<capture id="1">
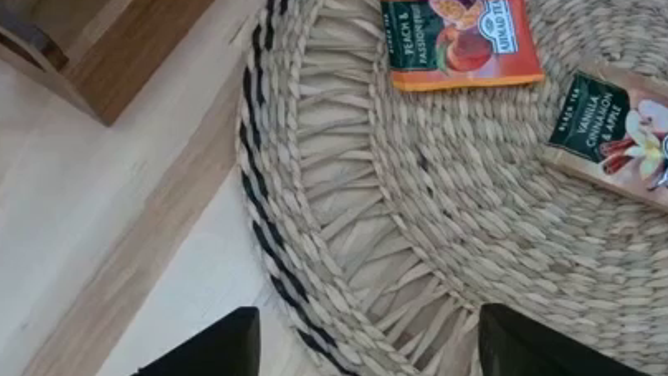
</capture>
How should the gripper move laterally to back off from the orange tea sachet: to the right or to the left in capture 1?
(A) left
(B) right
(A)
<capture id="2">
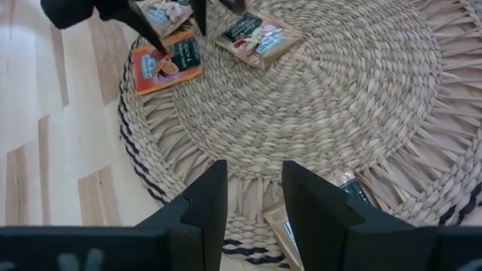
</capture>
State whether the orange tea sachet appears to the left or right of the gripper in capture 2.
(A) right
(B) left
(B)
